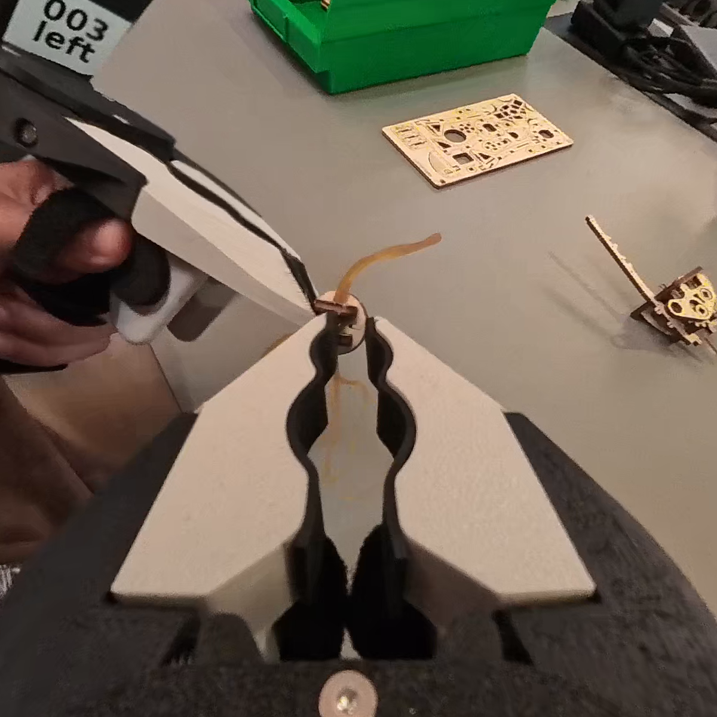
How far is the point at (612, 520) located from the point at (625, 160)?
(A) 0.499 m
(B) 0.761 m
(A)

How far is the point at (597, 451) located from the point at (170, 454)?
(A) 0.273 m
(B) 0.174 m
(A)

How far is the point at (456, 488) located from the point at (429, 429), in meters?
0.015 m

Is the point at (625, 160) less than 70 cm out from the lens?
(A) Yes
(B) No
(A)

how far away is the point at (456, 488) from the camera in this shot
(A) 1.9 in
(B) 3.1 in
(B)

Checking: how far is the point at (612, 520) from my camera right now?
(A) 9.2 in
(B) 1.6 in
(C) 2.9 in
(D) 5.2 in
(C)

